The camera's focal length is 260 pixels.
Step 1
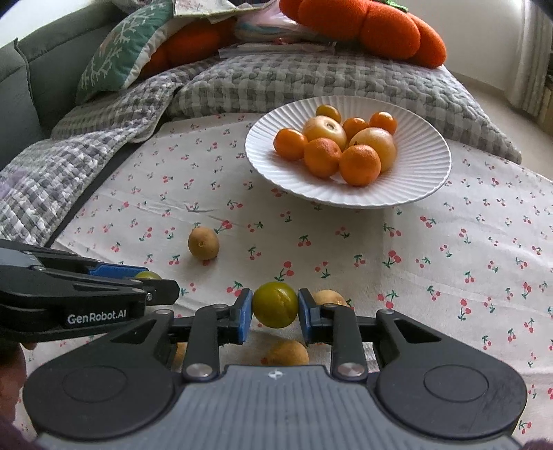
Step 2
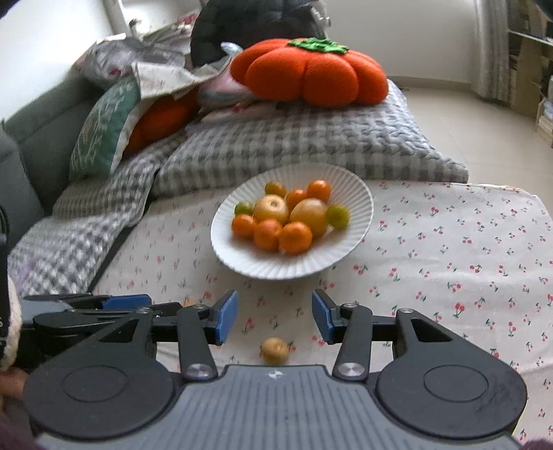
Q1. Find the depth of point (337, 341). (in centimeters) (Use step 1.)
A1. 7.1 centimetres

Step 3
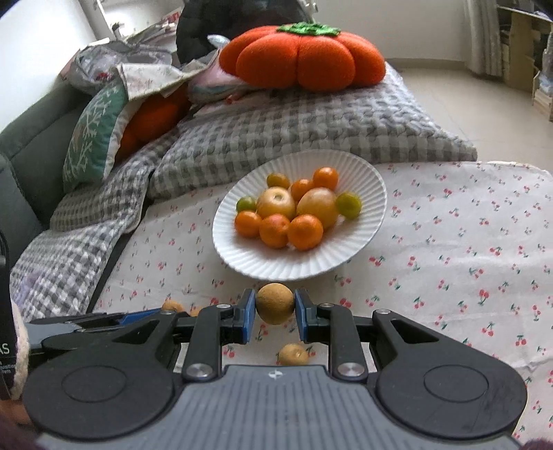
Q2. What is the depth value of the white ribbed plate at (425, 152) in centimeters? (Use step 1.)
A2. 22.5 centimetres

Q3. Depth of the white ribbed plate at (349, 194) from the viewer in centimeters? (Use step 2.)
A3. 33.3 centimetres

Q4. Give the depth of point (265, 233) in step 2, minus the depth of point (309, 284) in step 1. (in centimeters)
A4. 11.7 centimetres

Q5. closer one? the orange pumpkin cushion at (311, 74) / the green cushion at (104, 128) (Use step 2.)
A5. the orange pumpkin cushion

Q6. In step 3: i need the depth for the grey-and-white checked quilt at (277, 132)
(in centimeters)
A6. 40.4 centimetres

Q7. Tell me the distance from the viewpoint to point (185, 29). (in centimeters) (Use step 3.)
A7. 85.6 centimetres

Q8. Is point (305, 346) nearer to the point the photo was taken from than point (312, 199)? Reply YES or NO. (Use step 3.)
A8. YES

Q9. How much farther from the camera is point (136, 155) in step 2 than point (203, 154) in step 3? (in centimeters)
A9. 13.5 centimetres

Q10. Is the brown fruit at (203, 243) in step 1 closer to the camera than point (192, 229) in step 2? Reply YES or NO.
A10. YES

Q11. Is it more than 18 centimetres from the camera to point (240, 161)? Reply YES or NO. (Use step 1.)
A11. YES

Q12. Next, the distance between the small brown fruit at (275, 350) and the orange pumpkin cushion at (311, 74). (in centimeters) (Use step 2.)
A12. 46.1 centimetres

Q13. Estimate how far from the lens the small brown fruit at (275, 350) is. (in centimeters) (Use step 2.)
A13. 22.7 centimetres

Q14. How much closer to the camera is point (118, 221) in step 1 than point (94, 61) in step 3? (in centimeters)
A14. 41.9 centimetres

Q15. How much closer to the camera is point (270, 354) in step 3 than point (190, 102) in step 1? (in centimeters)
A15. 15.4 centimetres

